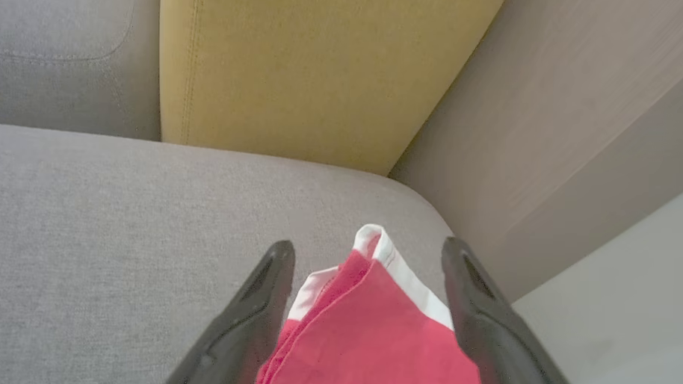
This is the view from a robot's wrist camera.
Is pixel [141, 19] less than 70 cm out from the lens? Return a boolean.
Answer:
True
how far away is pixel [76, 31] from pixel [225, 238]
In centimetres, please. Leave out the unit.
Answer:
31.0
am i right that pixel [76, 31] is further from camera than pixel [187, 13]
Return a boolean.
Answer:
True
Compared with pixel [225, 238], is pixel [74, 79] closer to the camera? Return a boolean.
Answer:
False
How much distance lies between pixel [187, 13] and pixel [318, 90], point to point, in centimetres? Leave out the unit.
Answer:
13.2
Depth reading at pixel [424, 145], in centimetres? Leave out the unit.
Answer:
52.7
Give me the depth of pixel [318, 90]. In centimetres, please. Leave out the unit.
Answer:
38.4
